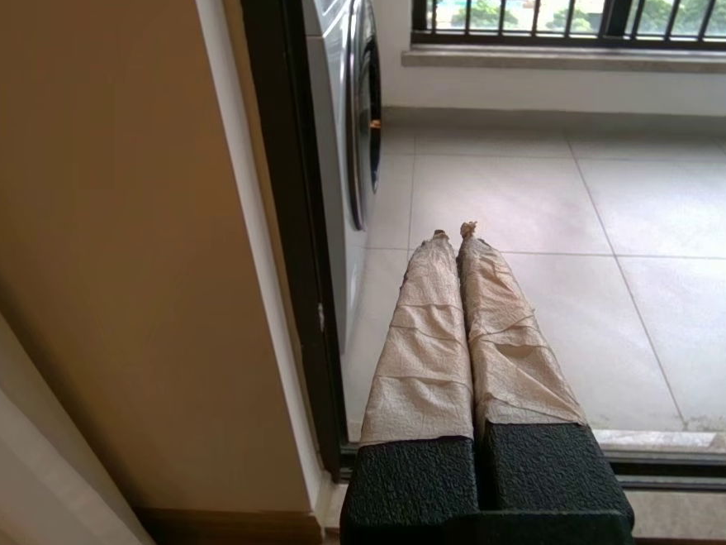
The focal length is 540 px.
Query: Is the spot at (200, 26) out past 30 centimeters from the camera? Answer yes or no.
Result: Yes
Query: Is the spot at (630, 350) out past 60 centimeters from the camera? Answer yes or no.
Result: Yes
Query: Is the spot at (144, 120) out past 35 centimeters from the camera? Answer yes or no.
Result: Yes
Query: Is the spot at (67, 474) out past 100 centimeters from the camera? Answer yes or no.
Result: No
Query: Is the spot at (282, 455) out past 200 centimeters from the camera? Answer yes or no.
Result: No
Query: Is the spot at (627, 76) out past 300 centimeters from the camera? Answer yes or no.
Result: No
